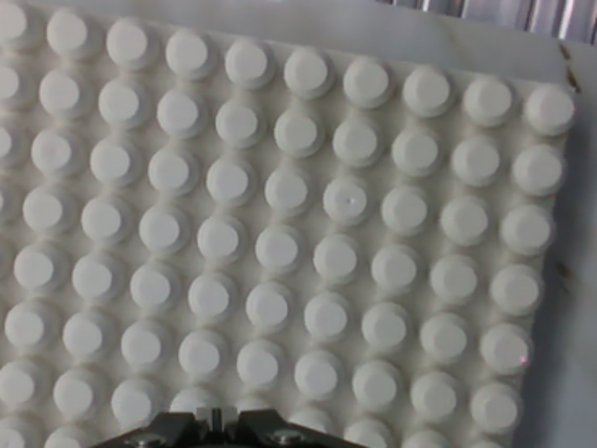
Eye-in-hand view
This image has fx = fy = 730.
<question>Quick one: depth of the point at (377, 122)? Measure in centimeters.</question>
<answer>Maybe 39.5 cm.</answer>
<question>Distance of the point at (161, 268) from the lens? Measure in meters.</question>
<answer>It's roughly 0.389 m from the lens.</answer>
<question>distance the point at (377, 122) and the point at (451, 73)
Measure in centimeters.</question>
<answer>They're about 4.7 cm apart.</answer>
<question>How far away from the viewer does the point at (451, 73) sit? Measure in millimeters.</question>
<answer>Its depth is about 399 mm.</answer>
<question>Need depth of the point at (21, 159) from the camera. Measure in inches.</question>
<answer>Roughly 15.1 in.</answer>
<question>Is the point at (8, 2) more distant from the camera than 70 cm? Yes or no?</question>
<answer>No.</answer>
